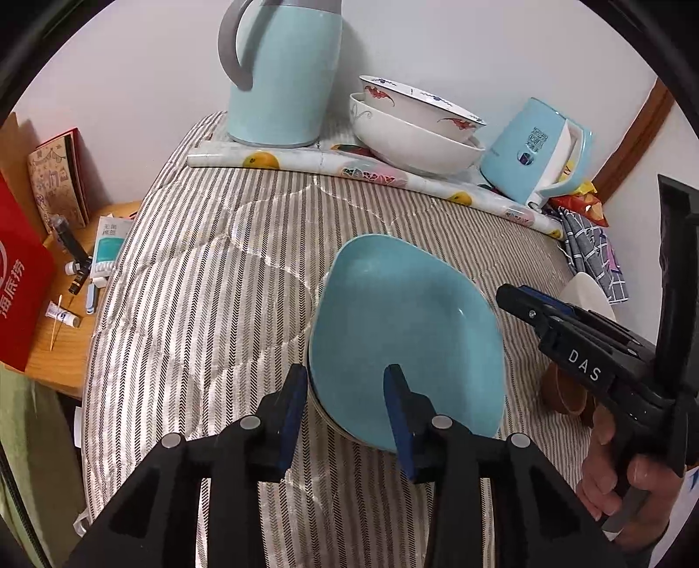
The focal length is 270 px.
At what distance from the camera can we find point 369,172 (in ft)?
0.88

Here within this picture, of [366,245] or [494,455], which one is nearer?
[494,455]

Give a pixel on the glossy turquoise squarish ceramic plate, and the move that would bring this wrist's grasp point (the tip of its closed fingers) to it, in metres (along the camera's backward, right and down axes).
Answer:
(406, 331), offset (-0.061, 0.045, -0.014)

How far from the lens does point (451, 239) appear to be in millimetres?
277

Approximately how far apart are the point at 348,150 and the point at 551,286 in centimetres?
34.3

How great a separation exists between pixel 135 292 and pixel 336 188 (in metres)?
0.22

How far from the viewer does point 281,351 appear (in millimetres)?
171

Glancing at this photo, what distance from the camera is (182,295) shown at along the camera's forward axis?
6.64 inches

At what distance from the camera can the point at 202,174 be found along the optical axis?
0.23 m

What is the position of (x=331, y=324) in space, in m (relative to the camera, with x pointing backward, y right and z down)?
(-0.172, -0.008, 0.014)

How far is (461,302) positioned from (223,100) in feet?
1.43

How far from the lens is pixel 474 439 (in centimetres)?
6.7

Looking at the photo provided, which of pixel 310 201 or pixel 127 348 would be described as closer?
pixel 127 348

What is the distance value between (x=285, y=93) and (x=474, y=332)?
0.994 ft

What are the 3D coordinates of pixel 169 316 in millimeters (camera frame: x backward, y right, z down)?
(-158, -122, 9)

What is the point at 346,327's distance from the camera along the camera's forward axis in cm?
17.7

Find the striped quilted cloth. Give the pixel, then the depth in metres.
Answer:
(209, 271), 0.184 metres

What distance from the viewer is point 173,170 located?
0.743 feet

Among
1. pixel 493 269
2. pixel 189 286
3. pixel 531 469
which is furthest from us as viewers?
pixel 493 269
